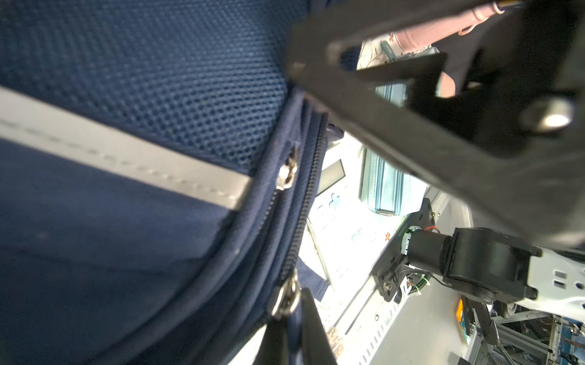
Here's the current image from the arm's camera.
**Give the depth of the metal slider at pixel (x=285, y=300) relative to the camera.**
7.6 cm, roughly.

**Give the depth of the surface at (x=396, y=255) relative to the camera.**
35.0 cm, roughly.

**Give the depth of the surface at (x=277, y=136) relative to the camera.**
6.5 cm, roughly.

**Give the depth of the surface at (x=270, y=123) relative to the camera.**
6.4 cm, roughly.

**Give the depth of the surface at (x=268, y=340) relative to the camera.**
6.5 cm, roughly.

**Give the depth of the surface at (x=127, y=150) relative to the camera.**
4.9 cm, roughly.

